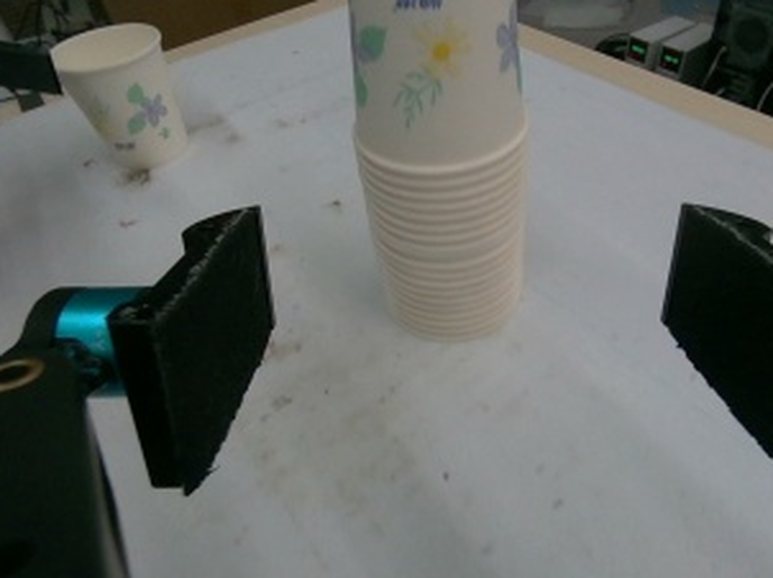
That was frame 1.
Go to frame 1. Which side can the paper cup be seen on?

Left

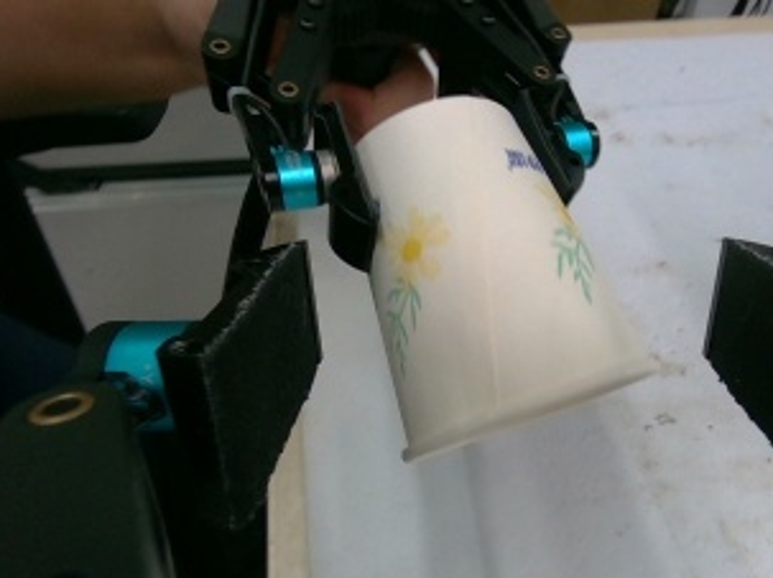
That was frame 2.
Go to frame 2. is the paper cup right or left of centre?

Right

